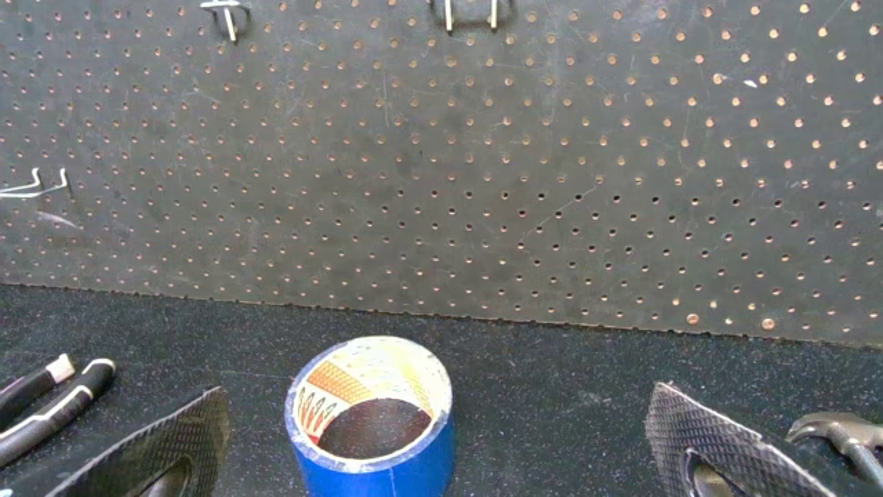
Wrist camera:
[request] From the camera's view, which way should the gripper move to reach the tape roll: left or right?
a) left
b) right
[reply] a
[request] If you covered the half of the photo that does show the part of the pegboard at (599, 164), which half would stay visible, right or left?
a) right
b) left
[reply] b
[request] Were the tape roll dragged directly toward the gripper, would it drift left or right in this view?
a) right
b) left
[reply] a
